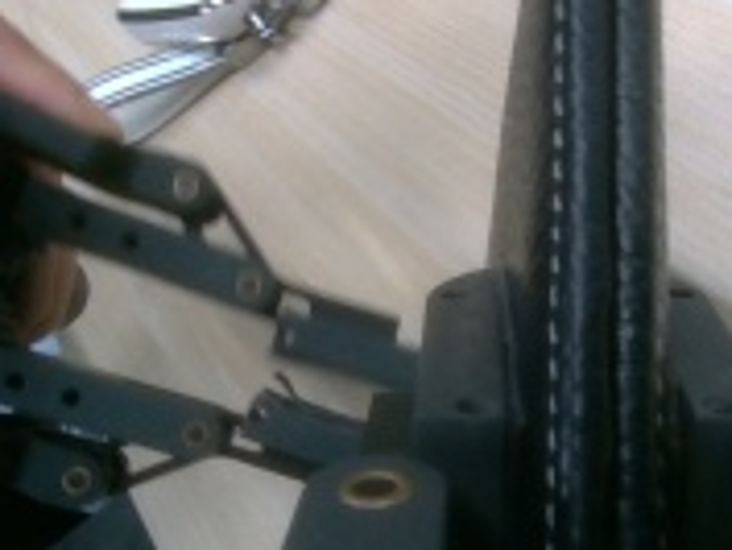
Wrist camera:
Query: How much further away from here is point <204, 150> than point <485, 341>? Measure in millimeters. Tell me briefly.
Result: The camera's distance to point <204, 150> is greater than its distance to point <485, 341> by 209 millimeters.
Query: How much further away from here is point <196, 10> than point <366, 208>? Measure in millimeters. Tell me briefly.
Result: The camera's distance to point <196, 10> is greater than its distance to point <366, 208> by 49 millimeters.
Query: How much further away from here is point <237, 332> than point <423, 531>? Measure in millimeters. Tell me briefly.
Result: The camera's distance to point <237, 332> is greater than its distance to point <423, 531> by 190 millimeters.
